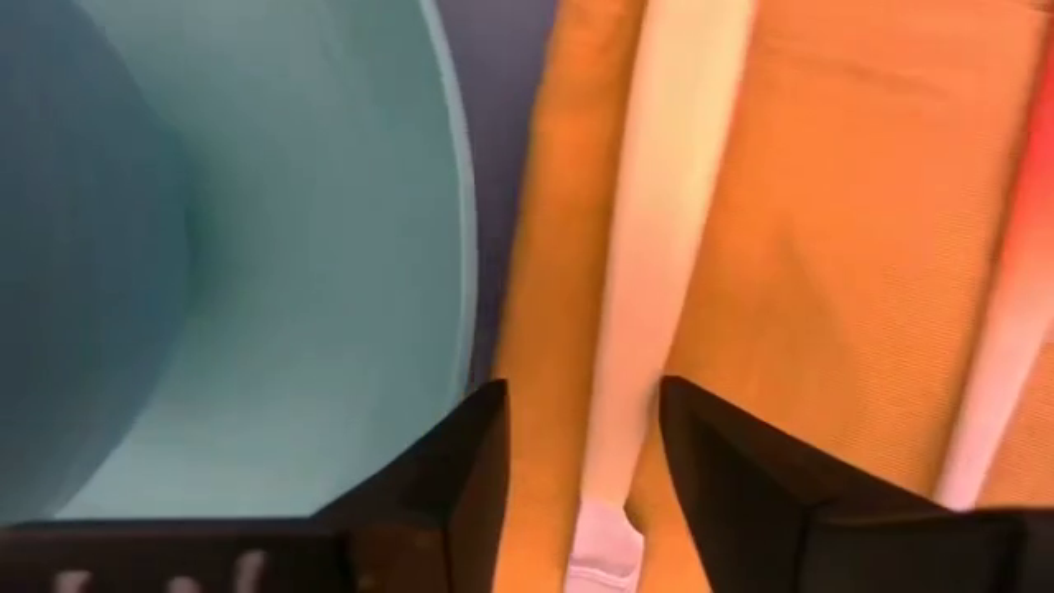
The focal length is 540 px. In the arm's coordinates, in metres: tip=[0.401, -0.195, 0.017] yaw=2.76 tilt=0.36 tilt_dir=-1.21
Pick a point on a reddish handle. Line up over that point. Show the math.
Reddish handle: pixel (1021, 249)
Going straight down, the gripper lands at: (582, 393)
Gap right in the picture: about 0.079 m
Gap up in the picture: about 0.029 m
Picture right, in the arm's axes = (cos(yaw), sin(yaw)) = (cos(2.76), sin(2.76)) = (-0.928, 0.372)
Picture up, in the arm's axes = (-sin(yaw), cos(yaw)) = (-0.372, -0.928)
Move = gap right * picture right + gap up * picture up = 0.079 * (-0.928, 0.372) + 0.029 * (-0.372, -0.928) = (-0.084, 0.002) m
Target = tip + move = (0.401, -0.195) + (-0.084, 0.002) = (0.317, -0.193) m
Distance to move = sqrt((-0.084)^2 + 0.002^2) = 0.084 m
Lined up before the move (within 0.02 m)? 0.084 >= 0.02, so no
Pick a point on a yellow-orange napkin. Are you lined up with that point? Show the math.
Yellow-orange napkin: pixel (824, 249)
Going straight down, the gripper lands at: (582, 393)
Gap right in the picture: about 0.046 m
Gap up in the picture: about 0.030 m
Picture right, in the arm's axes = (cos(yaw), sin(yaw)) = (cos(2.76), sin(2.76)) = (-0.928, 0.372)
Picture up, in the arm's axes = (-sin(yaw), cos(yaw)) = (-0.372, -0.928)
Move = gap right * picture right + gap up * picture up = 0.046 * (-0.928, 0.372) + 0.030 * (-0.372, -0.928) = (-0.054, -0.011) m
Target = tip + move = (0.401, -0.195) + (-0.054, -0.011) = (0.347, -0.206) m
Distance to move = sqrt((-0.054)^2 + (-0.011)^2) = 0.055 m
Lined up (within 0.02 m)? 0.055 >= 0.02, so no
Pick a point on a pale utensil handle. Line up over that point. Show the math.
Pale utensil handle: pixel (659, 249)
Going straight down, the gripper lands at: (582, 393)
Gap right in the picture: about 0.015 m
Gap up in the picture: about 0.030 m
Picture right, in the arm's axes = (cos(yaw), sin(yaw)) = (cos(2.76), sin(2.76)) = (-0.928, 0.372)
Picture up, in the arm's axes = (-sin(yaw), cos(yaw)) = (-0.372, -0.928)
Move = gap right * picture right + gap up * picture up = 0.015 * (-0.928, 0.372) + 0.030 * (-0.372, -0.928) = (-0.025, -0.022) m
Target = tip + move = (0.401, -0.195) + (-0.025, -0.022) = (0.376, -0.217) m
Distance to move = sqrt((-0.025)^2 + (-0.022)^2) = 0.033 m
Lined up before the move (within 0.02 m)? 0.033 >= 0.02, so no
